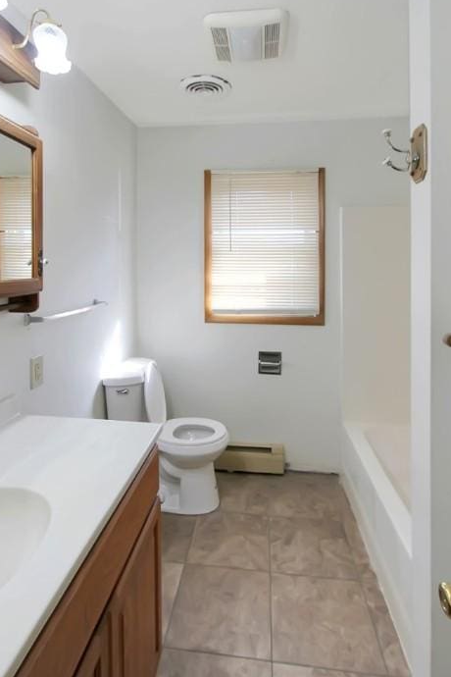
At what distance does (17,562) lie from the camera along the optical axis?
0.87m

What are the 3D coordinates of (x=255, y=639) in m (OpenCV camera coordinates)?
(0.11, 1.13, 1.56)

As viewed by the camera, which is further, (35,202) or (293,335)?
(293,335)

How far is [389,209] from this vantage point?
273 cm

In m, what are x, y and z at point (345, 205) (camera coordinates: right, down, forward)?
(0.79, -0.87, 2.79)

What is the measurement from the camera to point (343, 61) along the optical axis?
2078mm

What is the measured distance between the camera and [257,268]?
9.46ft

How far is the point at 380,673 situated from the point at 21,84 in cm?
246

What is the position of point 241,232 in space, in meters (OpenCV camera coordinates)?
(0.11, -0.72, 2.88)

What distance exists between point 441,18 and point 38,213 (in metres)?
1.32

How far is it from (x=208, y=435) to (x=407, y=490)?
115cm

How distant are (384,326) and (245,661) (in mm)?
2047

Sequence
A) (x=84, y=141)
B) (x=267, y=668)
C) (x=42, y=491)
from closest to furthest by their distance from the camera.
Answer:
(x=42, y=491) < (x=267, y=668) < (x=84, y=141)

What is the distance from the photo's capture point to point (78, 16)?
1.70 metres

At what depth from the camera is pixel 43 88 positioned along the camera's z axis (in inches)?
68.4

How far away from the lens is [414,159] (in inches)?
43.5

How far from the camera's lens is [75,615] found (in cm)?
73

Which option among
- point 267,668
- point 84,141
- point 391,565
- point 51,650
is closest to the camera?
point 51,650

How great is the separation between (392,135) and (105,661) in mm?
3033

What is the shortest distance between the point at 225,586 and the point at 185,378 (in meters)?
1.44

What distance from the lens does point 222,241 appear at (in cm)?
290

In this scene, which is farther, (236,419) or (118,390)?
(236,419)

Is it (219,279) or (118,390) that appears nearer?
(118,390)
